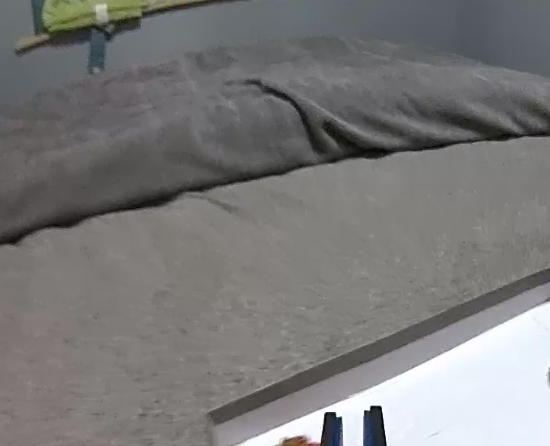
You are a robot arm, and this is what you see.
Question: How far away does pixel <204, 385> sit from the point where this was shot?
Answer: Pixel <204, 385> lies at roughly 30.2cm from the camera.

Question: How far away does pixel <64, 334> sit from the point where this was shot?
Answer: Pixel <64, 334> lies at roughly 38.1cm from the camera.

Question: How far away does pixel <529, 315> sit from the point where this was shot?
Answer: Pixel <529, 315> lies at roughly 30.2cm from the camera.

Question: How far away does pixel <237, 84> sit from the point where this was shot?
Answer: Pixel <237, 84> lies at roughly 75.4cm from the camera.

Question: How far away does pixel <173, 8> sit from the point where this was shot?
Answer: Pixel <173, 8> lies at roughly 191.0cm from the camera.

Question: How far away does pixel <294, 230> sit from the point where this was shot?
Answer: Pixel <294, 230> lies at roughly 48.6cm from the camera.

